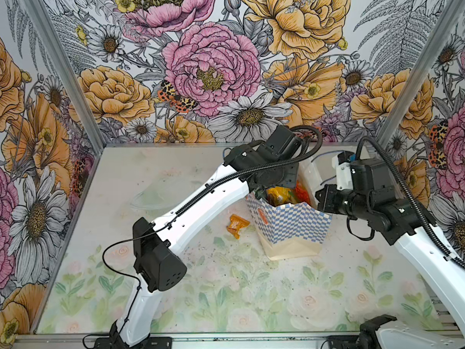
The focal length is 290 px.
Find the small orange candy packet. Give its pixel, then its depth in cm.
(237, 223), 97.9 cm
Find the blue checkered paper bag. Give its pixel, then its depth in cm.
(293, 230), 83.1 cm
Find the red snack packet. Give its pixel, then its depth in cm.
(301, 194), 91.8 cm
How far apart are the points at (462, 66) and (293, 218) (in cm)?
66.4
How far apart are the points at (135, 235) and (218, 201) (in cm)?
15.7
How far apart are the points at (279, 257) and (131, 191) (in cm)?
57.3
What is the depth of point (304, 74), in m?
1.031
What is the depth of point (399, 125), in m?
1.156
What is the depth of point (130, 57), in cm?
96.8
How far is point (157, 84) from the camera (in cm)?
104.5
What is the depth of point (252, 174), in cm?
52.6
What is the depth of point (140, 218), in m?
0.515
